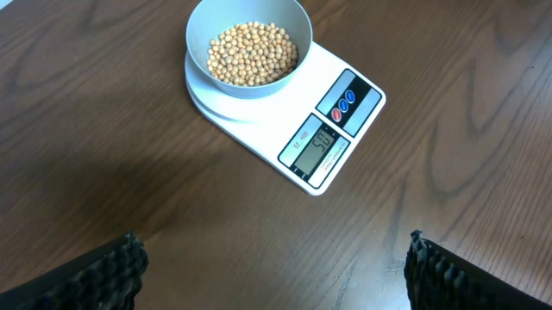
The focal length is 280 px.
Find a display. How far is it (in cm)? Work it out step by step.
Location: (316, 149)
Opposite edges: (301, 169), (328, 133)
Size in the image = √((328 − 301)² + (169 − 133)²) = 45 px
Actual size ≈ 5.1 cm
Distance from the camera = focal length × actual size ÷ size in the image = 280 × 5.1 ÷ 45 = 31.7 cm
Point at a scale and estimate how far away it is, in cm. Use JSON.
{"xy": [302, 126], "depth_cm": 30.9}
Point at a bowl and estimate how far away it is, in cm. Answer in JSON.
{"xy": [217, 14], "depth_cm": 29.2}
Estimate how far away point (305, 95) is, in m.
0.318
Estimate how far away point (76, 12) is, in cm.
36.3
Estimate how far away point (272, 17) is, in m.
0.307
